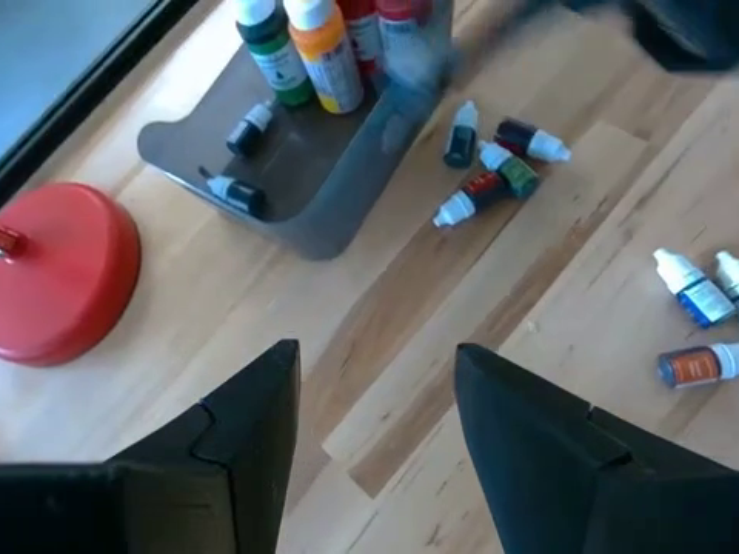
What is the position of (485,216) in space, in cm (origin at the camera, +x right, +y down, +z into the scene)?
(7.5, -4.0, 33.1)

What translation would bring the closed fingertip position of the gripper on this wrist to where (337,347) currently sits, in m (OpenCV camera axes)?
(-0.024, 0.025, 0.213)

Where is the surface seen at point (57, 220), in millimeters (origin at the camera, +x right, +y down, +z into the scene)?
(-244, -44, 375)

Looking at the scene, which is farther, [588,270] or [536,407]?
[588,270]

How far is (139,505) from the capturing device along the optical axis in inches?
1.43

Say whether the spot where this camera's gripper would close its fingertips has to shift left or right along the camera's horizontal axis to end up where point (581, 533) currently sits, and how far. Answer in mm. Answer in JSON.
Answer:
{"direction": "right", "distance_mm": 23}

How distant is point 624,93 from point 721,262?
130 mm

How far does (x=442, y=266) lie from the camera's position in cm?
32.6

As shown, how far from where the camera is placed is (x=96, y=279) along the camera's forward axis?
1.148ft

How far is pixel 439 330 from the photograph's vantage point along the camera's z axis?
0.313m

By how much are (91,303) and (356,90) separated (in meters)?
0.245

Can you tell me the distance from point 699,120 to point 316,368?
28.7 centimetres

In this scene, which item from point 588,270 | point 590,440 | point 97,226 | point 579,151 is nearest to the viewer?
point 590,440

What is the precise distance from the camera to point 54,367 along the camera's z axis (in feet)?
1.189

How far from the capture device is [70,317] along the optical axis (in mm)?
343

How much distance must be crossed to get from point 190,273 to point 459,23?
0.279 metres

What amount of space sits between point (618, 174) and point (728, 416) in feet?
0.492

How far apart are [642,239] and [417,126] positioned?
0.522 ft

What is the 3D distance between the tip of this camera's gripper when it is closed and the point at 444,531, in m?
0.208

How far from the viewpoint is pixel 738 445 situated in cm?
26.2

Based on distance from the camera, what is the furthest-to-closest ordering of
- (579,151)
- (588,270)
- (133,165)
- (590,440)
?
(133,165) > (579,151) > (588,270) > (590,440)

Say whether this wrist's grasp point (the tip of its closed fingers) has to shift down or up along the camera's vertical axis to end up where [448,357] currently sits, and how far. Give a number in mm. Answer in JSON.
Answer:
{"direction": "down", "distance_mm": 29}

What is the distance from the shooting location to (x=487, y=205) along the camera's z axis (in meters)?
0.325

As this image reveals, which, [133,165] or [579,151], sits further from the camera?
[133,165]

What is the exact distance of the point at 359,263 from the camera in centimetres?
33.8

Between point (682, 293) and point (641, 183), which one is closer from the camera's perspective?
point (682, 293)

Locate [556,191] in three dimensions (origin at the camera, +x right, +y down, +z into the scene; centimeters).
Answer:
(11.9, -5.5, 32.6)
